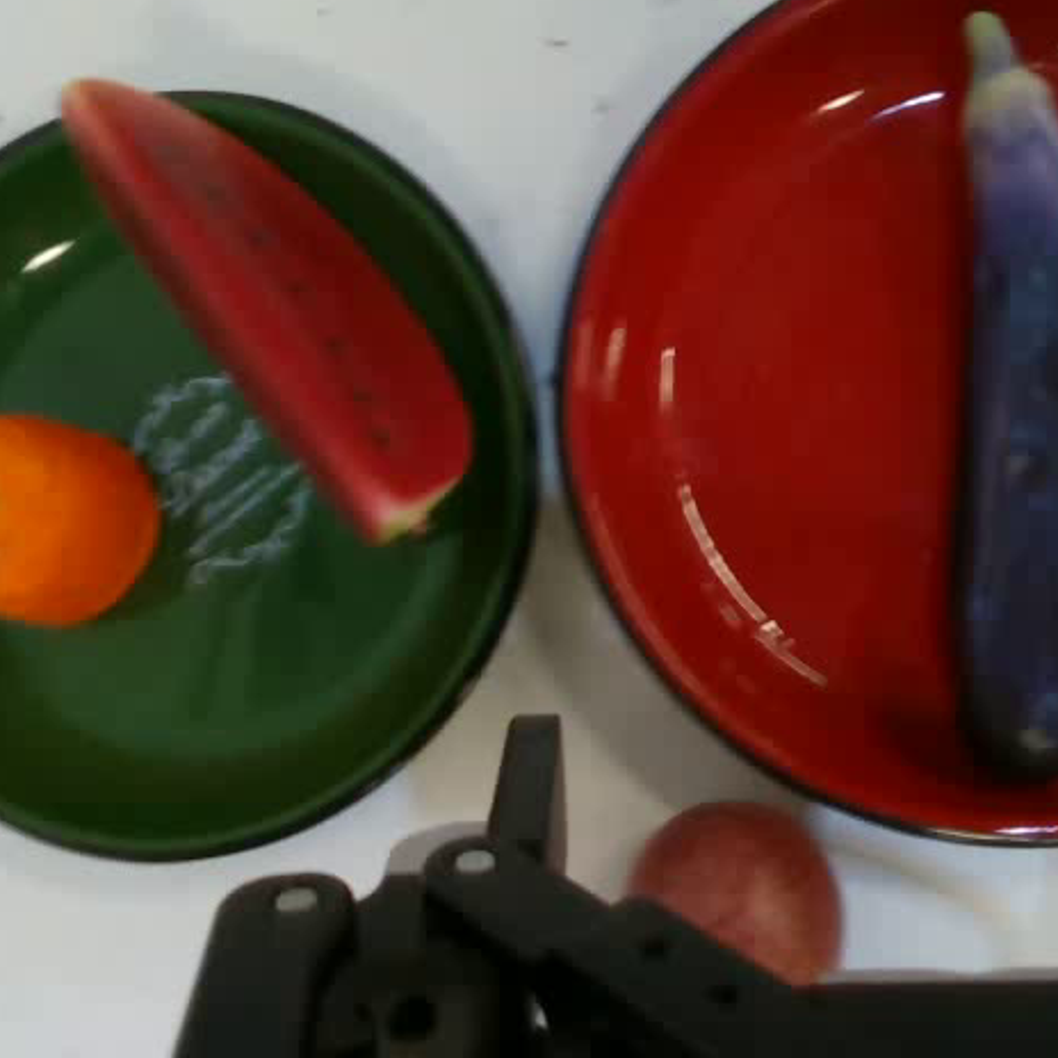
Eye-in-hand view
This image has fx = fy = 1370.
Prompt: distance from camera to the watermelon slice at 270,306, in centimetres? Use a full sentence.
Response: The estimated depth of the watermelon slice at 270,306 from the camera is 34.5 cm.

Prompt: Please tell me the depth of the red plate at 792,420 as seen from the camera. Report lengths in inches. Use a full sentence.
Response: From the lens, the red plate at 792,420 is about 15.9 in away.

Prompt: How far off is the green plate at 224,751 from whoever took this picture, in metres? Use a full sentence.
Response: The range from the camera to the green plate at 224,751 is 0.416 m.

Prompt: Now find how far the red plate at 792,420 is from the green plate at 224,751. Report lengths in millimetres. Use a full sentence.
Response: The estimated distance from the red plate at 792,420 to the green plate at 224,751 is 197 mm.

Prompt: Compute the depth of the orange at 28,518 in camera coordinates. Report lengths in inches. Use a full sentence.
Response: From the viewpoint of this photo, the orange at 28,518 is 14.9 in away.

